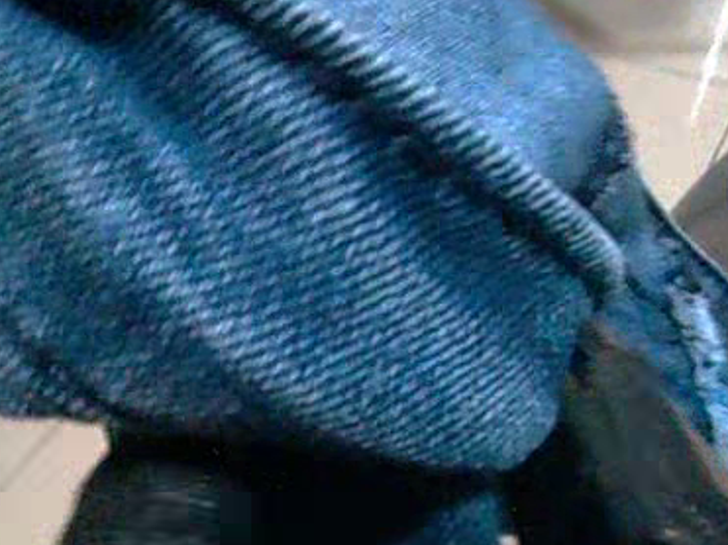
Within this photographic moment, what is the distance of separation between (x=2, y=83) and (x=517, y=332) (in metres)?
0.04

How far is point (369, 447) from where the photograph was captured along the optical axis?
2.44 inches

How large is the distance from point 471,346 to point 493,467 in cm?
1.2

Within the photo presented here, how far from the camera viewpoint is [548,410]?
6.8 cm

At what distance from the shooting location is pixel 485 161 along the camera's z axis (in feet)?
0.19

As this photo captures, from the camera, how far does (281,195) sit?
5.7 centimetres

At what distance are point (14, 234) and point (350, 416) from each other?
2.9cm

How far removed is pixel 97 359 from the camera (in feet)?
0.20

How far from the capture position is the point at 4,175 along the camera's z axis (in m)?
0.06

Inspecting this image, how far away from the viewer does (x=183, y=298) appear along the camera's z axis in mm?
57

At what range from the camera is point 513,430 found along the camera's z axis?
0.07 metres

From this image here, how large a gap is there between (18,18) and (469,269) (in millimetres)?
38

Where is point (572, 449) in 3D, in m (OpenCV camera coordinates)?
(0.018, 0.015, 0.070)

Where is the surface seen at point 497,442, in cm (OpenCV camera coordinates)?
(1.1, 1.4, 6.4)

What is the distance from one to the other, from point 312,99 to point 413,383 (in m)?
0.02

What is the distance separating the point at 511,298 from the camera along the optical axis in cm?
6.4

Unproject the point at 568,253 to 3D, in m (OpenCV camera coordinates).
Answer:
(0.017, -0.001, 0.066)
